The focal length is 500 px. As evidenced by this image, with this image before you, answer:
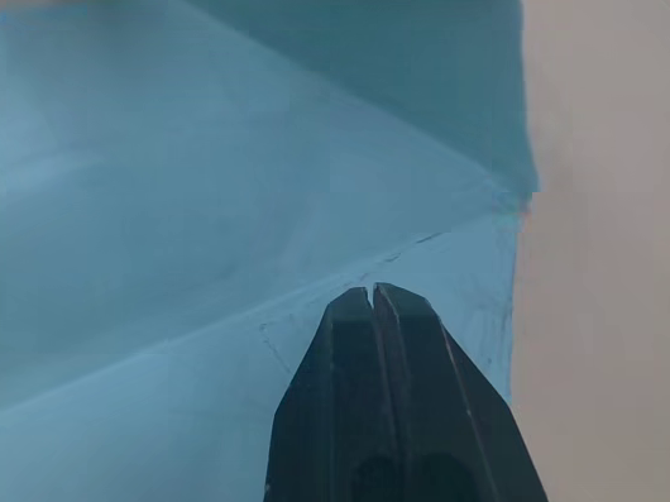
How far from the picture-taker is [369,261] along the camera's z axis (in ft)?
0.362

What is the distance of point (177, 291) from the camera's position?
0.100 metres

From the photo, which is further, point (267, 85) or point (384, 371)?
point (267, 85)

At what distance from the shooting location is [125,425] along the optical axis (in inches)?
3.47

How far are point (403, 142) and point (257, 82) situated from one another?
4.1 cm

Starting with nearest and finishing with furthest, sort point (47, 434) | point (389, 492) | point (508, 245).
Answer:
point (389, 492)
point (47, 434)
point (508, 245)

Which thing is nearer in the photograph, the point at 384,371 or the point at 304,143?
the point at 384,371

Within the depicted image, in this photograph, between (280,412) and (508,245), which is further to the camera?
(508,245)

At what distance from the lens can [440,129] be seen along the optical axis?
5.18 inches

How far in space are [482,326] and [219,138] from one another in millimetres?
75

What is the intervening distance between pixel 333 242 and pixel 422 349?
1.78 inches

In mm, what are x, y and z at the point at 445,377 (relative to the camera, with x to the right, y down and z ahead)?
(15, 17, 67)

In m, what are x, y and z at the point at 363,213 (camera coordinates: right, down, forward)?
(0.007, -0.009, 0.115)

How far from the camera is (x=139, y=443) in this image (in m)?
0.087

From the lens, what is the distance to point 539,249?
0.121 m

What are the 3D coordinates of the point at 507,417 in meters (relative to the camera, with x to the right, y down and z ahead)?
(0.022, 0.022, 0.064)

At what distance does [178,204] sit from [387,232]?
0.047m

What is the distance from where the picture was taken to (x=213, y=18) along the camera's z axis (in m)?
0.137

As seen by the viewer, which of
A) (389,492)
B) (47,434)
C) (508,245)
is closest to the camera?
(389,492)

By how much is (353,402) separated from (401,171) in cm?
7.3

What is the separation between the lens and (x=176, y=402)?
0.091 metres

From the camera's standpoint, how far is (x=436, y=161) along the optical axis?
127 millimetres

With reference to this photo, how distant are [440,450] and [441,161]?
0.085 m
